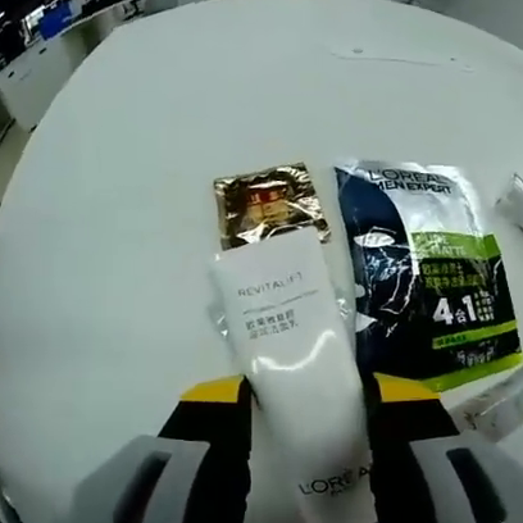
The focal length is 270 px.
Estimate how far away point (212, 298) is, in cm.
14.2
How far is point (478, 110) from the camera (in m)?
0.257
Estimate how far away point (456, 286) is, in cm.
14.9
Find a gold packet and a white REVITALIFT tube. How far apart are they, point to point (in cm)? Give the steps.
Gold packet: pixel (262, 204), depth ≈ 16.6 cm
White REVITALIFT tube: pixel (287, 332), depth ≈ 12.4 cm
Gap in the image plane ≈ 7.1 cm
Depth gap = 16.6 - 12.4 = 4.2 cm
Straight-line distance = sqrt(gap in the image plane^2 + depth gap^2) = sqrt(7.1^2 + 4.2^2) = 8.2 cm
